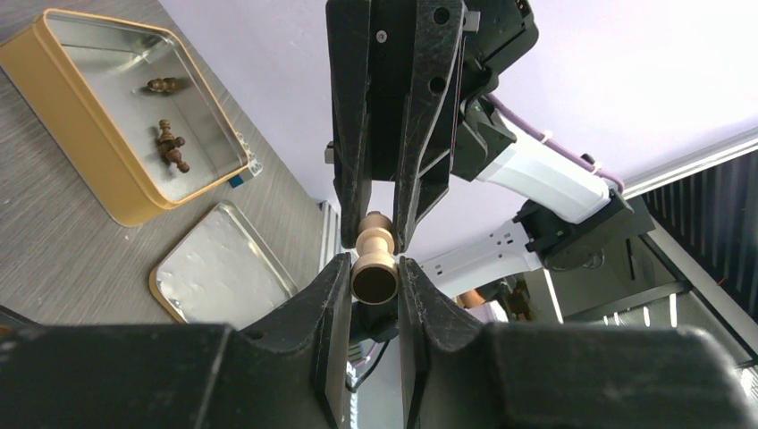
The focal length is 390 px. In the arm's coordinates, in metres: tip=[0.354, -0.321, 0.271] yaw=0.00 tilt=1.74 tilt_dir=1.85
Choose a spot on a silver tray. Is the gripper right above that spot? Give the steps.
Silver tray: at (222, 281)
Going straight down, the gripper lands at: (370, 262)
Gap right in the picture ≈ 0.083 m (measured in the arm's xy plane; from this camera angle, the point appears left of the landing spot)
Gap up in the picture ≈ 0.222 m (measured in the arm's xy plane; from this camera angle, the point appears below the landing spot)
Picture right, in the arm's axes = (cos(yaw), sin(yaw)) = (cos(0.00), sin(0.00)) = (1.000, 0.000)
Picture up, in the arm's axes = (-sin(yaw), cos(yaw)) = (0.000, 1.000)
Move = gap right × picture right + gap up × picture up = 0.083 × (1.000, 0.000) + 0.222 × (0.000, 1.000) = (0.083, 0.222) m
New position = tip + move = (0.354, -0.321) + (0.083, 0.222) = (0.437, -0.099) m
Length of the move = √(0.083² + 0.222²) = 0.237 m
Lined up (within 0.02 m)? 0.237 ≥ 0.02, so no
